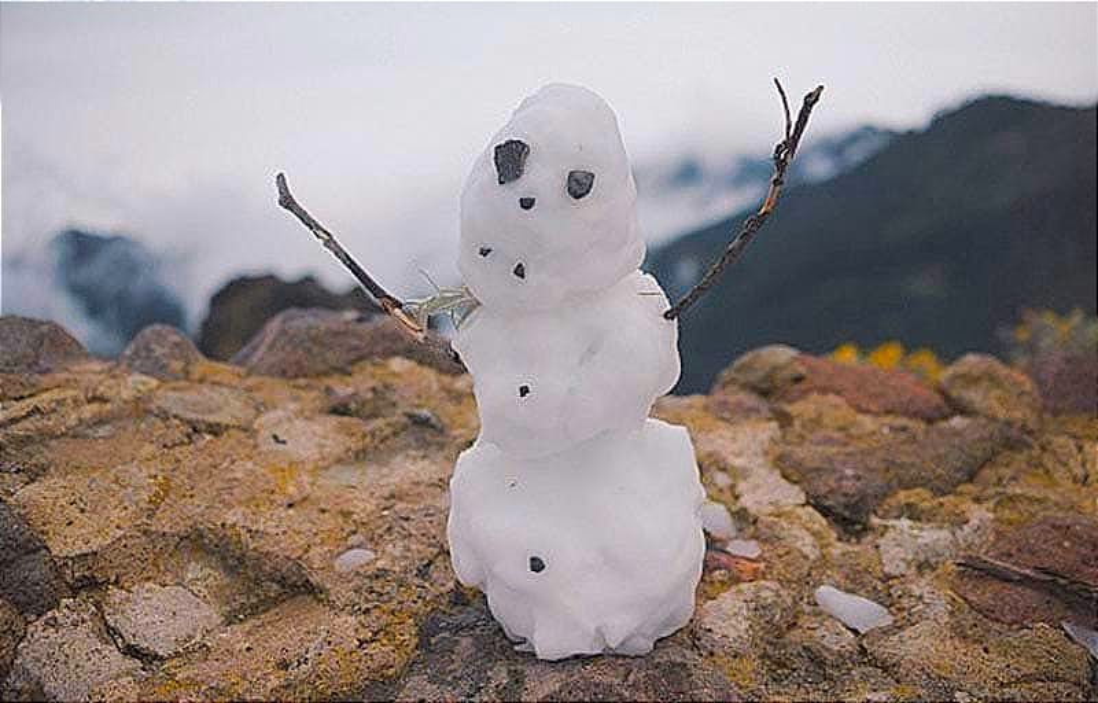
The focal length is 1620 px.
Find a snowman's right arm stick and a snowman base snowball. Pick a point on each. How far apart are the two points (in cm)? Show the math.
Snowman's right arm stick: at (767, 205), depth ≈ 72.9 cm
Snowman base snowball: at (582, 541), depth ≈ 74.2 cm
Gap across the image ≈ 17.4 cm
Depth gap = 74.2 - 72.9 = 1.3 cm
Total distance = √(gap across the image² + depth gap²) = √(17.4² + 1.3²) = 17.4 cm
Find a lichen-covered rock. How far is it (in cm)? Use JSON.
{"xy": [881, 459], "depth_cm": 99.7}
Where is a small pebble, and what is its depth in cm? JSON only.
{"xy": [853, 608], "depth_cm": 82.2}
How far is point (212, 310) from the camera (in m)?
1.348
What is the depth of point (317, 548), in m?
0.861
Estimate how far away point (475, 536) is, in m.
0.757
